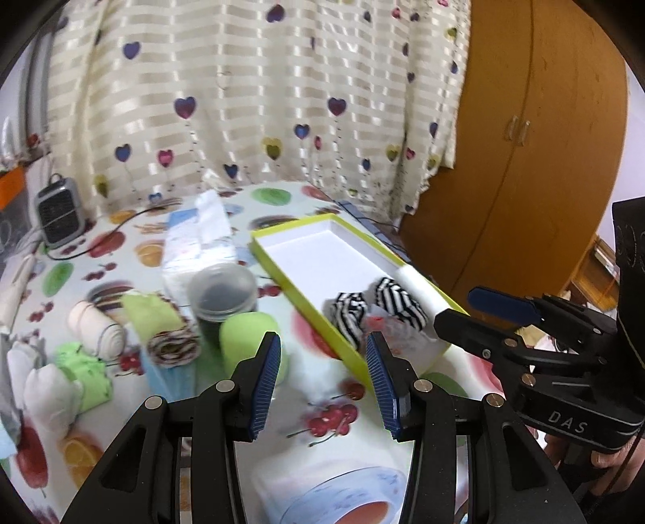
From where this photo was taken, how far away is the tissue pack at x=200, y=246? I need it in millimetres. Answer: 239 millimetres
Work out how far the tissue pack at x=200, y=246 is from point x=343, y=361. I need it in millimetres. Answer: 190 millimetres
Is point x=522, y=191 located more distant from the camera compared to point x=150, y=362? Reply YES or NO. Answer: YES
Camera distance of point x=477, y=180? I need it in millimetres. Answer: 769 millimetres
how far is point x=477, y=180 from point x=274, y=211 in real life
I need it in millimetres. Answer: 787 millimetres
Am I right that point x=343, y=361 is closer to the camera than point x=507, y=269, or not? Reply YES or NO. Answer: YES
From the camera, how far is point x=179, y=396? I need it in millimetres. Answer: 162 millimetres
